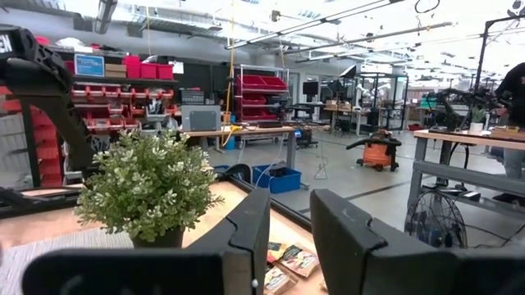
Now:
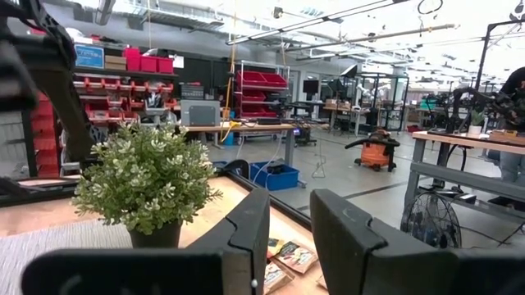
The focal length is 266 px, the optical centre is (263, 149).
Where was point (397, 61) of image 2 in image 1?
[396, 60]
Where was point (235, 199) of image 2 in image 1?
[235, 202]
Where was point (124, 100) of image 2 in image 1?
[125, 107]
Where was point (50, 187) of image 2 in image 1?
[53, 196]
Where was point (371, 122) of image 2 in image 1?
[372, 122]
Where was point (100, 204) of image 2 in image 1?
[102, 213]
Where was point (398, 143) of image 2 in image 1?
[399, 143]
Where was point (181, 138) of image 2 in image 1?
[182, 145]
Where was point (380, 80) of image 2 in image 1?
[379, 80]
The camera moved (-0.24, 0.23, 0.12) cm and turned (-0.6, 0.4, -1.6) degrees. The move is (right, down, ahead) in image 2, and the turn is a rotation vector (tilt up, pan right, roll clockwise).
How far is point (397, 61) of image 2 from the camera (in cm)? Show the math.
In image 1: (396, 60)
Lens distortion: small
Corrected for the turn = (396, 60) rotated by (0.6, -0.4, 1.6) degrees = (397, 61)
Shift in x = 397 − 397 = 0 px, too small to triangulate
Depth by eye ≈ 525.9 cm
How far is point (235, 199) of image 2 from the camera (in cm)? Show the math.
In image 1: (235, 202)
Lens distortion: small
Corrected for the turn = (235, 202) rotated by (0.6, -0.4, 1.6) degrees = (232, 198)
Shift in x = 232 − 235 = -3 px, too small to triangulate
Depth by eye ≈ 68.0 cm
